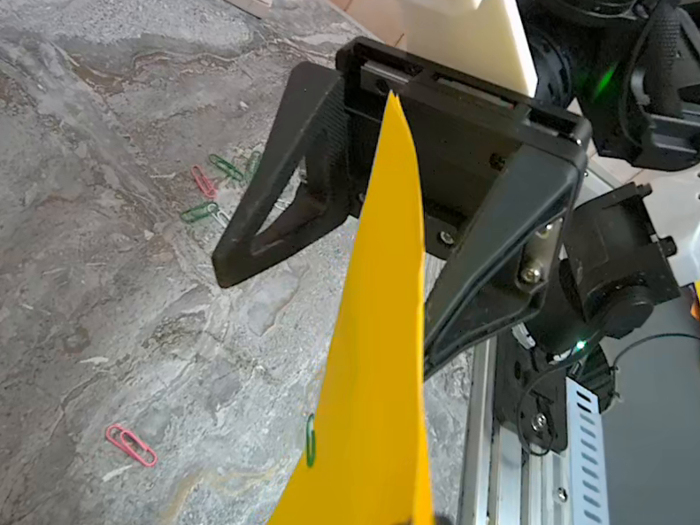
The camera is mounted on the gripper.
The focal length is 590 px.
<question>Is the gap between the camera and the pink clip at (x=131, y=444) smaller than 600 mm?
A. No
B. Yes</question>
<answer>B.</answer>
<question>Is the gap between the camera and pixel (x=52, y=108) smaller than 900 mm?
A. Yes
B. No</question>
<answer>A.</answer>
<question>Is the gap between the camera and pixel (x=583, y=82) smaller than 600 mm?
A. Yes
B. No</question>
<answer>A.</answer>
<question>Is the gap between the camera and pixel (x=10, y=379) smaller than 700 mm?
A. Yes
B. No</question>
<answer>A.</answer>
